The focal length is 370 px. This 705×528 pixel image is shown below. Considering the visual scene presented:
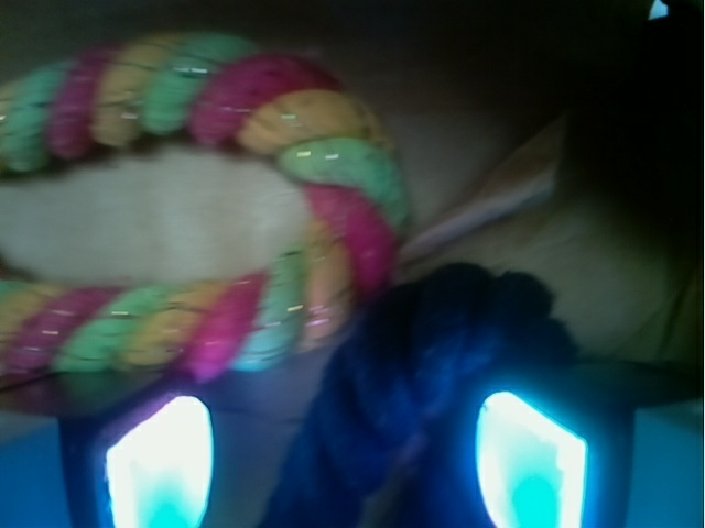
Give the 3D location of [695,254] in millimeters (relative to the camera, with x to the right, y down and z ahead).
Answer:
(75, -3, 68)

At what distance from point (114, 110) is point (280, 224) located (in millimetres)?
36

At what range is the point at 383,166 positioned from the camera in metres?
0.06

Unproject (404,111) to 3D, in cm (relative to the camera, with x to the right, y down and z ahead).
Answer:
(1.3, -3.0, 6.9)

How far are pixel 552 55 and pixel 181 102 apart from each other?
0.07 meters

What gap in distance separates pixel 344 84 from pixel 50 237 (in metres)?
0.07

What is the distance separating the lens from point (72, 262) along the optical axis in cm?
7.2

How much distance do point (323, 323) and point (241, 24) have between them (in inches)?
2.36

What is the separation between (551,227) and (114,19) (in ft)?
0.32

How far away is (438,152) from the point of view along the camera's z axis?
6.9cm

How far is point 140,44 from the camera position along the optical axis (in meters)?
0.06

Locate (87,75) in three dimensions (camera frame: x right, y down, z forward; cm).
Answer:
(-4.4, -3.4, 6.0)

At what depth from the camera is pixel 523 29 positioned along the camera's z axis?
0.07m

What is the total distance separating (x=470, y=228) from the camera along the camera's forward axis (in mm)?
69

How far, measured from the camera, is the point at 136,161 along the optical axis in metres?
0.07

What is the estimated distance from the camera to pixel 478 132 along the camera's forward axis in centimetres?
6.9

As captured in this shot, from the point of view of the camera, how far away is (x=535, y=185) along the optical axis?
0.07 metres

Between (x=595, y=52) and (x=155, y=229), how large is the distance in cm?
9.7
